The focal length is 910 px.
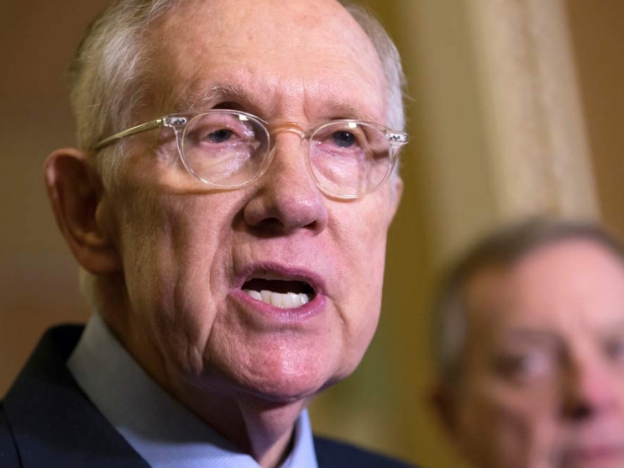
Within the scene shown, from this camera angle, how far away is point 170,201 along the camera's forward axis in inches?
62.3

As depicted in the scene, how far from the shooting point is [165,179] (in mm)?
1602

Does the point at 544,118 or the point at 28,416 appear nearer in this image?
the point at 28,416

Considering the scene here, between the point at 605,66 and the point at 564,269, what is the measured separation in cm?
193

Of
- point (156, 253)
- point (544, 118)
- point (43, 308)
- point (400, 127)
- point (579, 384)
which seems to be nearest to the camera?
point (156, 253)

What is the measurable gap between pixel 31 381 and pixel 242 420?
1.40ft

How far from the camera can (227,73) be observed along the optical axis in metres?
1.59

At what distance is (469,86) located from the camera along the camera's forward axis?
14.1ft

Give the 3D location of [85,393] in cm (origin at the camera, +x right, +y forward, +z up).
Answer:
(-44, 177, -31)

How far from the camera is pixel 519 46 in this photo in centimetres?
434

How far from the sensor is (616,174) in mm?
4425

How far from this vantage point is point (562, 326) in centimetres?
278

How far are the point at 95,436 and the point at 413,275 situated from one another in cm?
303

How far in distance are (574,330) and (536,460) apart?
1.33 feet

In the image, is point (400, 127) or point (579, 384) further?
point (579, 384)

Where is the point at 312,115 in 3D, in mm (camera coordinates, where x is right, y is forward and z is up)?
(1, 1631, 213)

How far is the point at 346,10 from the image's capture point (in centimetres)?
182

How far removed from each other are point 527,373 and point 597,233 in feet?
2.04

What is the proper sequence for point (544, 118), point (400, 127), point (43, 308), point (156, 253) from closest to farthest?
1. point (156, 253)
2. point (400, 127)
3. point (544, 118)
4. point (43, 308)

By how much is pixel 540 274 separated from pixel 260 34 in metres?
1.60

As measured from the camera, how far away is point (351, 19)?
71.0 inches

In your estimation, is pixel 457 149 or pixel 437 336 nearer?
pixel 437 336

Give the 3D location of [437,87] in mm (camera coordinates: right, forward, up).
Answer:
(601, 4357, 698)
